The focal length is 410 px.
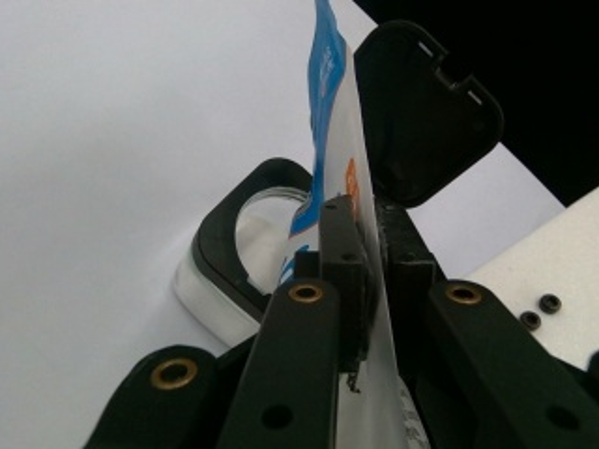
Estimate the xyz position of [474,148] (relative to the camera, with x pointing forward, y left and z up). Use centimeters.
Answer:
(17.8, -7.9, 3.4)

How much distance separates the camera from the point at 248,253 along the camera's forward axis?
0.269m

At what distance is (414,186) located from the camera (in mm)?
199

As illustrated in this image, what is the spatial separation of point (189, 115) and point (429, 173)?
180mm

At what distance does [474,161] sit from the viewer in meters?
0.182

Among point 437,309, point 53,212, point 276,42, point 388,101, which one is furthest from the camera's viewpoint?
point 276,42

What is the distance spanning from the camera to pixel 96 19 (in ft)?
0.954

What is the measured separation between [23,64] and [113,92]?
51 millimetres

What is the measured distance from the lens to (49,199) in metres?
0.233

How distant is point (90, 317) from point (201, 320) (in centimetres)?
5.7

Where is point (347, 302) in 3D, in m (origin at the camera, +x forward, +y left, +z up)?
(0.084, -0.010, -0.016)

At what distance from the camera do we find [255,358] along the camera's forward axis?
0.061 meters

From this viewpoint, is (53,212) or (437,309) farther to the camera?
(53,212)

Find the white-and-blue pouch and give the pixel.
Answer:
(334,141)

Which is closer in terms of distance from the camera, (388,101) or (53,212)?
(388,101)

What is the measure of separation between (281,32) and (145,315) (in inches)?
10.61

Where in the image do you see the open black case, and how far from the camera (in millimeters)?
(423, 113), 180 millimeters

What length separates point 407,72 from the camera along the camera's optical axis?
0.174m

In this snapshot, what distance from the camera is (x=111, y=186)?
0.250 meters
